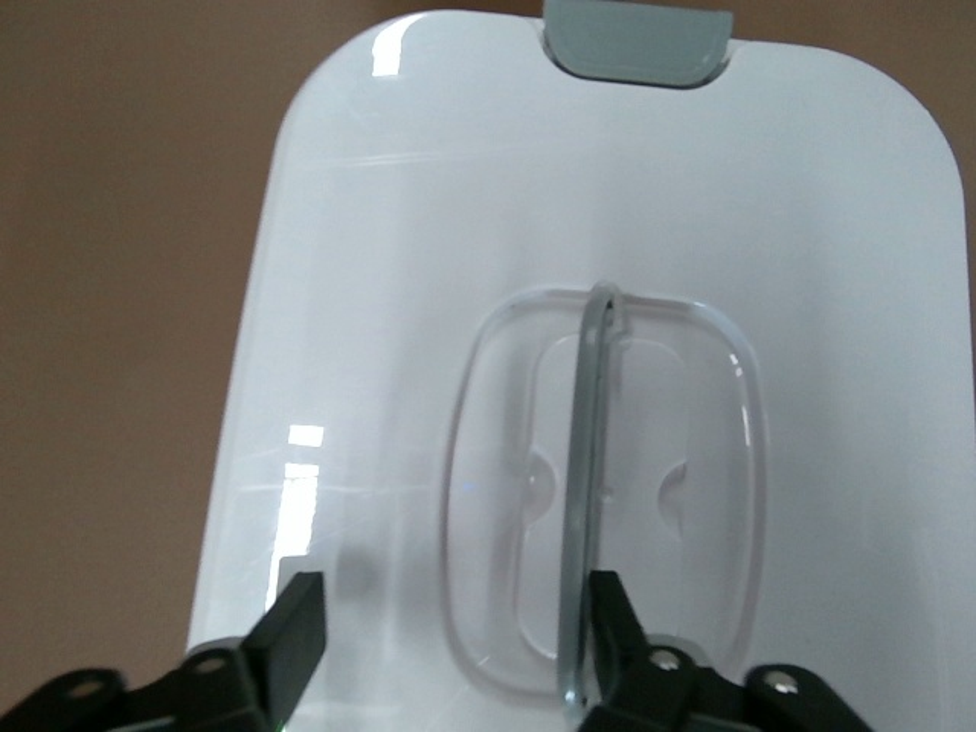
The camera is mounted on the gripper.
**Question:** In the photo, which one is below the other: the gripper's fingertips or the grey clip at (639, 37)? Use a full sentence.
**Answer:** The gripper's fingertips appear below the grey clip at (639, 37) in the photo.

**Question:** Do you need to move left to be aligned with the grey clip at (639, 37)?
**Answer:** no

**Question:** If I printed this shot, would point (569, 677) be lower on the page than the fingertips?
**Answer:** Yes.

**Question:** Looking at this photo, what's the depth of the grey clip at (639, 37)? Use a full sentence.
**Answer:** The picture puts the grey clip at (639, 37) at a depth of 23.0 centimeters.

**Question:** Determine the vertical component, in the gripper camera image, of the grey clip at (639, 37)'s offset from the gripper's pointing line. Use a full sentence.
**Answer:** From the hand camera's perspective, the grey clip at (639, 37) is offset from the gripper centerline by 18.7 centimeters up.

